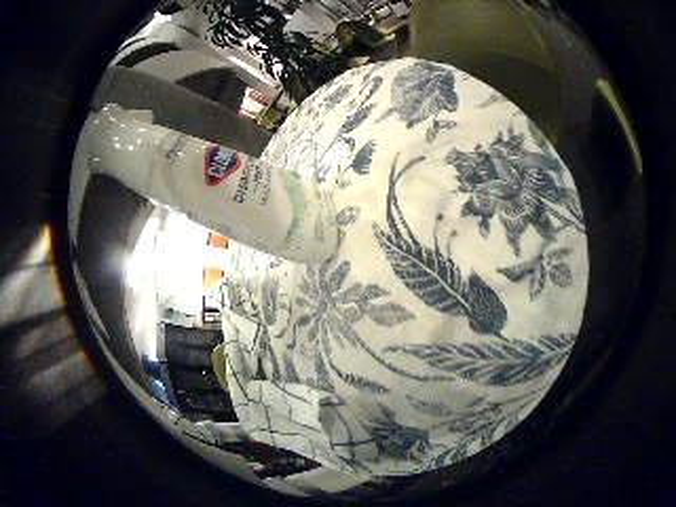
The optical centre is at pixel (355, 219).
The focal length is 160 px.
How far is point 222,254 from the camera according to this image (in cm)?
343.1

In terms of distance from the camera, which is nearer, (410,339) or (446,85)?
(410,339)

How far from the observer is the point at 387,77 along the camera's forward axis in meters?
0.173

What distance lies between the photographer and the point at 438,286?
83 millimetres

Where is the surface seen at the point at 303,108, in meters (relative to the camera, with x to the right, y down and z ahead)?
(-0.154, -0.290, 0.375)

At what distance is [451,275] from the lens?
0.263ft

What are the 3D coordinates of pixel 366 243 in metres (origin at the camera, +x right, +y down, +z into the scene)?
(0.006, 0.024, 0.125)

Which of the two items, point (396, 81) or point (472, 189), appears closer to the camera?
point (472, 189)

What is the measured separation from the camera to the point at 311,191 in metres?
0.145

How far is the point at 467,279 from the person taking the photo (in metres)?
0.074

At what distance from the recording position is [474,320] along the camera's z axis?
6.4cm

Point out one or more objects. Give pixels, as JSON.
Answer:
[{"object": "checked cloth", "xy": [296, 421]}, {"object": "white spray bottle", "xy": [212, 180]}, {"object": "bright doorway", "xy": [165, 265]}]

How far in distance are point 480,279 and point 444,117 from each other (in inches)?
4.78

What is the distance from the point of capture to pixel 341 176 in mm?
170

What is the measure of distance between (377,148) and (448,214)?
93 mm

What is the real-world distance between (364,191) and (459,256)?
93 millimetres

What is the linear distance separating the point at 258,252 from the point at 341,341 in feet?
0.835

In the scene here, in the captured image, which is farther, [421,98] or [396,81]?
[396,81]
